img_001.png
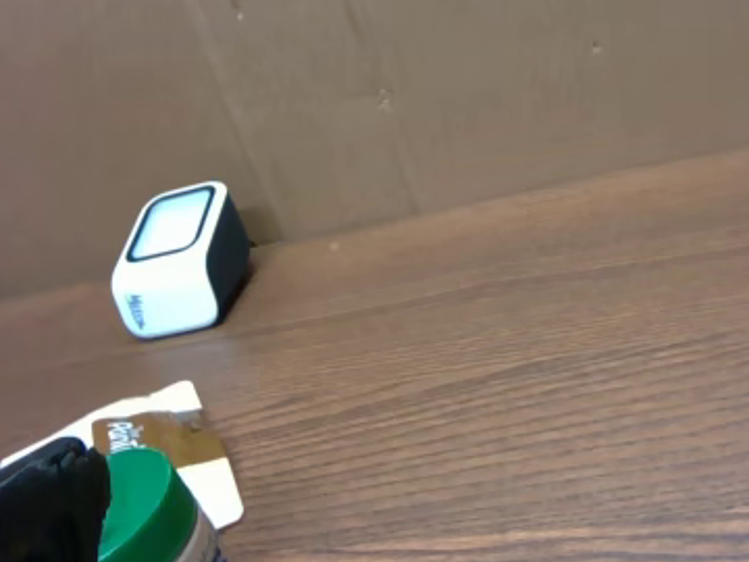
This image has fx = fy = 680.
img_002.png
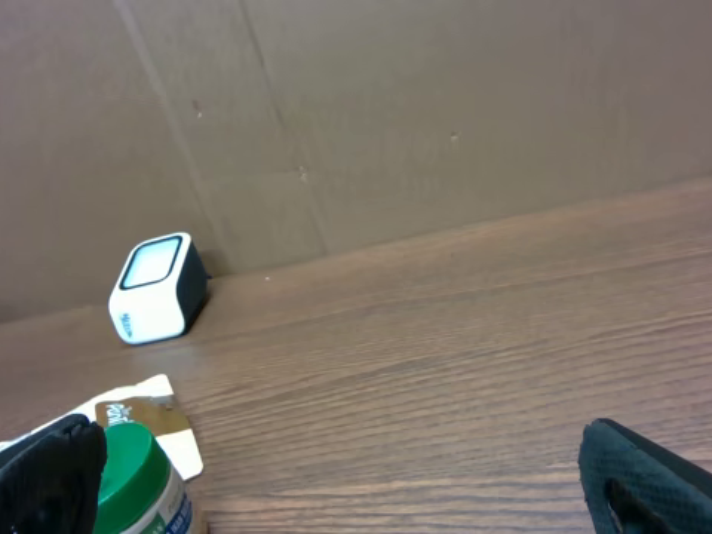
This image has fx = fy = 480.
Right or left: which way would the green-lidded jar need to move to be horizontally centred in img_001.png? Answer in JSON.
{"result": "right"}
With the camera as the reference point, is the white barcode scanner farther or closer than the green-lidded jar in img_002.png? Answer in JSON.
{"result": "farther"}
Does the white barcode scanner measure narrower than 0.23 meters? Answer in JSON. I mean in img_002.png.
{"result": true}
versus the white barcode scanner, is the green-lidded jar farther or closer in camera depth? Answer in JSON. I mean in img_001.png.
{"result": "closer"}
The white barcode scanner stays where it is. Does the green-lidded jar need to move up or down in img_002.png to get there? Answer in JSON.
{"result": "up"}
